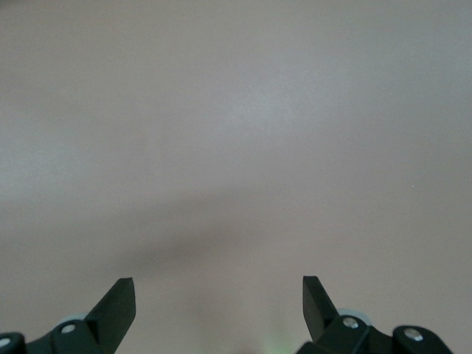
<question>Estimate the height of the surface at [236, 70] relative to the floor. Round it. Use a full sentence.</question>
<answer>Measured up from the floor, the surface at [236, 70] is at 0.00 metres.</answer>
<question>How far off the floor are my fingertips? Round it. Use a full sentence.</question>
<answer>The fingertips are 0.49 metres off the floor.</answer>
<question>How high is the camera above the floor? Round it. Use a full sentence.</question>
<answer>The camera is 0.64 metres above the floor.</answer>
